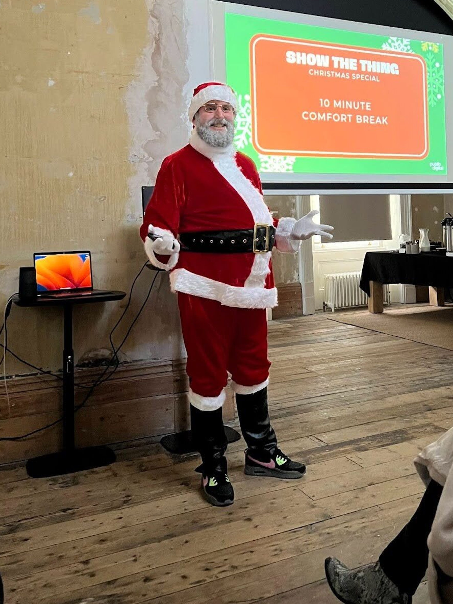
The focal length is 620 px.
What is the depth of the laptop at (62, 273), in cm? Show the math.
Endpoints: (35, 273), (92, 273)
Real size ≈ 23.2 cm
Apparent size = 92 - 35 = 57 px
Depth = focal length · real size / apparent size = 620 · 23.2 / 57 = 252.4 cm
